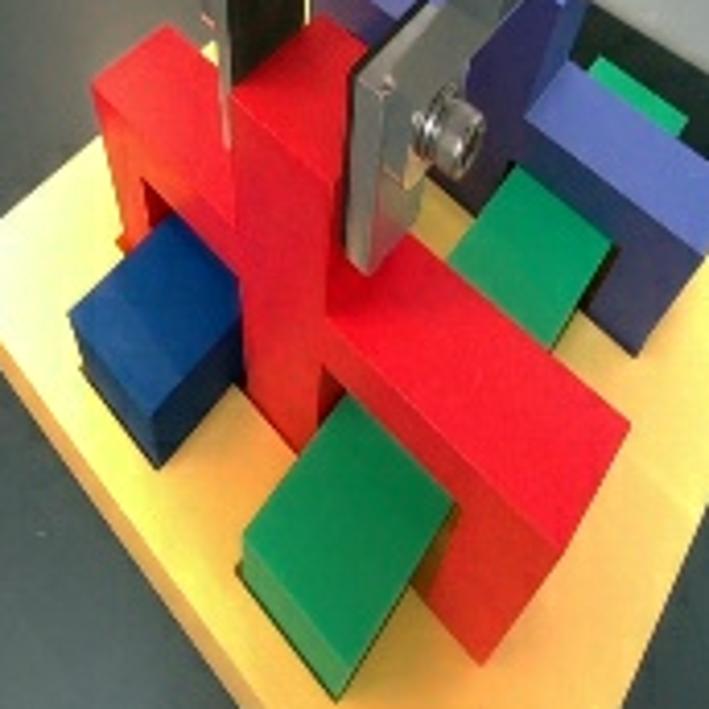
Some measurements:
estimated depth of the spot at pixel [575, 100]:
0.223 m
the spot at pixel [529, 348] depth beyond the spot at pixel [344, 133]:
0.022 m
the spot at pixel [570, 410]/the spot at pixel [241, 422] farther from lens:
the spot at pixel [241, 422]
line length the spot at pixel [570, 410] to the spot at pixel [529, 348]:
0.014 m
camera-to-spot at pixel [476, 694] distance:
0.186 m
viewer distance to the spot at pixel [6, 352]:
0.212 m
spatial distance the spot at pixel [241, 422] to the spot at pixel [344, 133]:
0.093 m
